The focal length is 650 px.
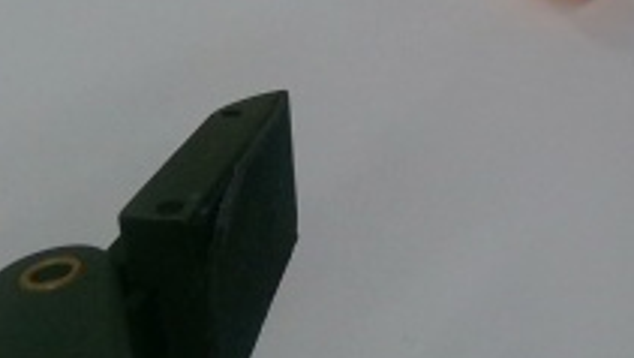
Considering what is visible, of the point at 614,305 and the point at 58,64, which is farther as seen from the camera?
the point at 58,64

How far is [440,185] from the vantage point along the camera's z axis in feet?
0.74

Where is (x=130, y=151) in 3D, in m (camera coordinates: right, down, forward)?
(-0.060, -0.010, 0.230)

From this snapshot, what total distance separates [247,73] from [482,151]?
0.09 m

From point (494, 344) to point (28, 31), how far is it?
0.20 meters

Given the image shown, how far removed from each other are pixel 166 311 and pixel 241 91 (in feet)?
0.57

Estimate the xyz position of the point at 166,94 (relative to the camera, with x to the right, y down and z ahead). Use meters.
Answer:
(-0.052, -0.030, 0.242)

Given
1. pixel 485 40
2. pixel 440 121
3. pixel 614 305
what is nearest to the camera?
pixel 614 305

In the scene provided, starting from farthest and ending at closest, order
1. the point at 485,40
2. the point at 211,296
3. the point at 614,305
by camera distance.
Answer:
the point at 485,40 > the point at 614,305 > the point at 211,296

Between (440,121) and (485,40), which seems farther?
(485,40)

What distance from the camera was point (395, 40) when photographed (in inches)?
10.15

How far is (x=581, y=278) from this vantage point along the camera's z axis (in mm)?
208

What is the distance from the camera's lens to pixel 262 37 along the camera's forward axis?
0.26m

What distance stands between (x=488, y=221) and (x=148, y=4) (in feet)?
0.51

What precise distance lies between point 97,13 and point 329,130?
10.2cm

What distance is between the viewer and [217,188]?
3.07 inches

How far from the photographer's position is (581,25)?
0.875 ft

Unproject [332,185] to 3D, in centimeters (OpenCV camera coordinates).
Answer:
(0.6, 0.2, 22.5)

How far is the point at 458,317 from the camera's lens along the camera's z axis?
0.661 ft

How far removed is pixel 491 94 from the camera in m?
0.25

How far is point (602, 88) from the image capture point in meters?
0.25

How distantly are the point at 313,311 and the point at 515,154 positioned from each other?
0.09m

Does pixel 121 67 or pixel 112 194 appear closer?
pixel 112 194
